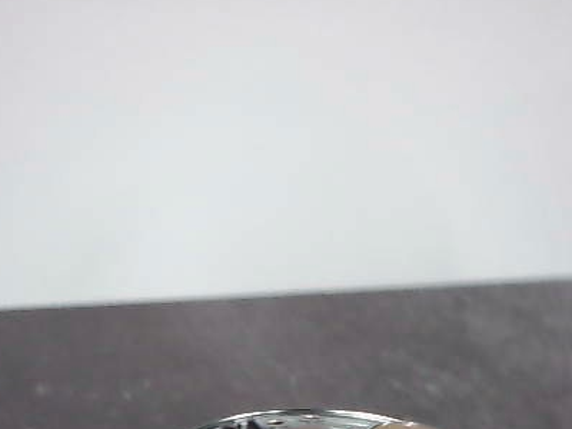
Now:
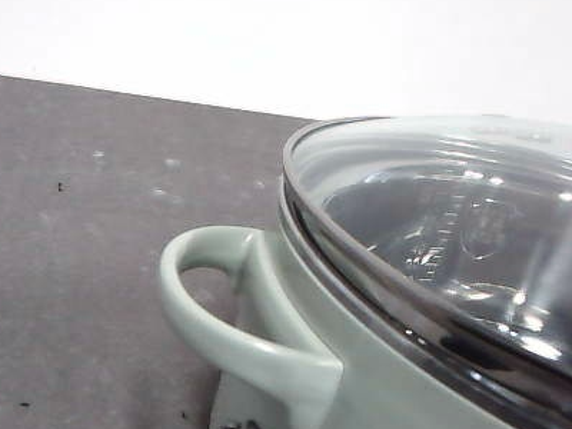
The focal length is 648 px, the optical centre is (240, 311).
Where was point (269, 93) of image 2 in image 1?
[131, 287]
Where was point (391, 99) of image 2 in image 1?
[241, 273]
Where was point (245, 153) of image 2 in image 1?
[113, 361]
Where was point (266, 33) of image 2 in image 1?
[120, 239]
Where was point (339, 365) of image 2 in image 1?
out of view
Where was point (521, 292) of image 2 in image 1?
out of view
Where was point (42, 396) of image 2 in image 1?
out of view
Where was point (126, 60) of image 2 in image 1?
out of view
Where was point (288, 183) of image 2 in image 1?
out of view
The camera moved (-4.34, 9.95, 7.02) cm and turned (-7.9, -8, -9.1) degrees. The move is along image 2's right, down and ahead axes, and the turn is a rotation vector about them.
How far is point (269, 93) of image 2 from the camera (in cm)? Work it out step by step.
Match in image 1: (131, 287)
Lens distortion: small
Without the rotation = (131, 287) rotated by (7.9, 8, 9.1) degrees = (234, 188)
Shift in y = 188 - 93 = 95 px
Pixels from centre = 188 - 311 = -123 px
Depth = (focal length * move down - pixels from centre * move ahead) / shift = (648 * 9.95 - (-123) * 7.02) / 95 = (6447.6 - (-863.46)) / 95 = 7311.06 / 95 = 77.0 cm
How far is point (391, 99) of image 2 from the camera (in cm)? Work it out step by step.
Match in image 1: (241, 273)
Lens distortion: small
Without the rotation = (241, 273) rotated by (7.9, 8, 9.1) degrees = (346, 189)
Shift in y = 189 - 99 = 90 px
Pixels from centre = 189 - 311 = -122 px
Depth = (focal length * move down - pixels from centre * move ahead) / shift = (648 * 9.95 - (-122) * 7.02) / 90 = (6447.6 - (-856.44)) / 90 = 7304.04 / 90 = 81.2 cm
